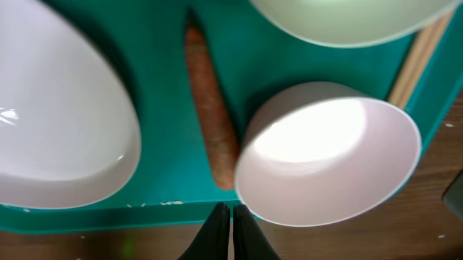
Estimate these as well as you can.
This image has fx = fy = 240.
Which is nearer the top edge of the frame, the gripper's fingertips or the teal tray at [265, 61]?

the teal tray at [265, 61]

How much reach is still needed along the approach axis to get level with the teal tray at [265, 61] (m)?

0.093

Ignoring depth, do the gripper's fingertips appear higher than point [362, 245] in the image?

yes

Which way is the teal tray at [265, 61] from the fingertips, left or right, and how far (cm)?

right by 2.3

